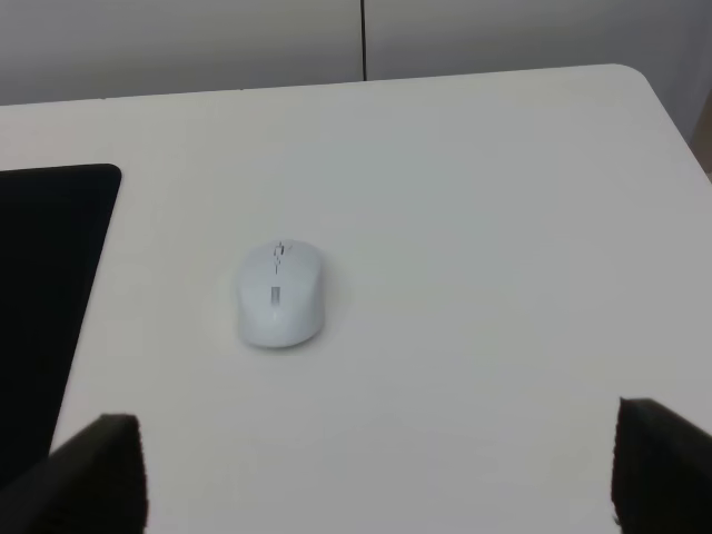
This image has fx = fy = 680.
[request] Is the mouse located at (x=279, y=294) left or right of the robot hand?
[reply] left
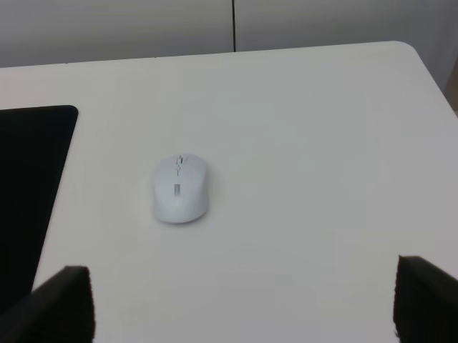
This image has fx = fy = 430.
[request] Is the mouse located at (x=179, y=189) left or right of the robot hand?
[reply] left
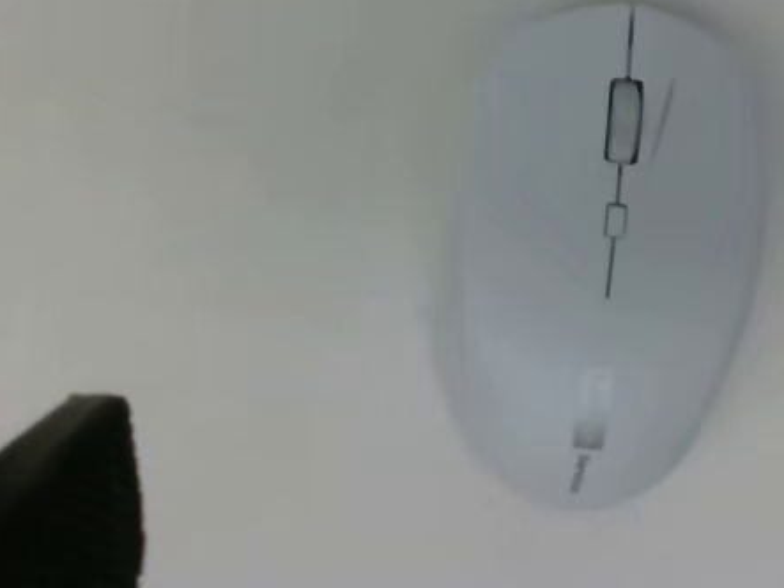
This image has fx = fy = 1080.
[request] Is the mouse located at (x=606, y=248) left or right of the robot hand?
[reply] right
